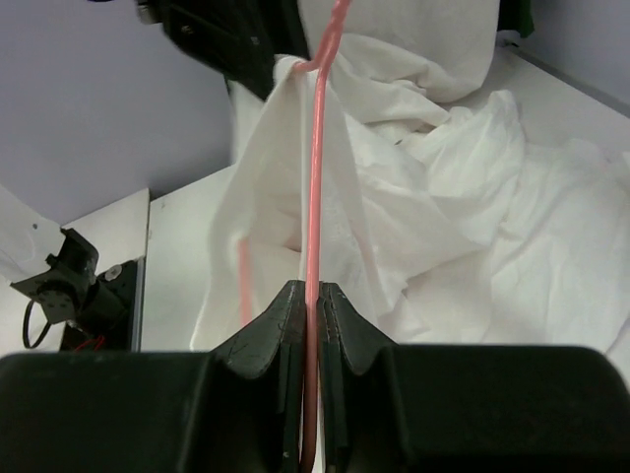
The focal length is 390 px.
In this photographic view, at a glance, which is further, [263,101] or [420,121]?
[420,121]

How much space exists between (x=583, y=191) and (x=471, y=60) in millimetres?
267

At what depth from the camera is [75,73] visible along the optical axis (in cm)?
58.0

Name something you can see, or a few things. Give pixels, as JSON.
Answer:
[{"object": "pink rod", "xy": [315, 177]}]

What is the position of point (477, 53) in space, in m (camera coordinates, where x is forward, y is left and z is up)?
(0.579, -0.251, 0.273)

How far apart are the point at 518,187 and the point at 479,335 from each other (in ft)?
0.684

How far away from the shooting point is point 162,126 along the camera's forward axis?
671mm

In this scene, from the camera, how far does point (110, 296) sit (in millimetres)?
524

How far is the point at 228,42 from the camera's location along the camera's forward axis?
0.215 meters

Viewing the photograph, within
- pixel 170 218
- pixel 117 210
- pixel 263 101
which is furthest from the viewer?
pixel 117 210

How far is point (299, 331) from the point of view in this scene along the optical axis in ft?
0.321

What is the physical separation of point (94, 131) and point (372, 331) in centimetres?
70.3

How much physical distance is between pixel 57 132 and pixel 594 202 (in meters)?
0.776

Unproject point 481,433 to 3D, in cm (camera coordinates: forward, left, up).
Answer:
(2.9, -1.3, -1.5)

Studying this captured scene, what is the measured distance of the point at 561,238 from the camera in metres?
0.415

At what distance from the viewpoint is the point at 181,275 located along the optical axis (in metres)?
0.569

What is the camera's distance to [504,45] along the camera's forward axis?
68.5 cm

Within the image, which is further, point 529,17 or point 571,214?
point 529,17
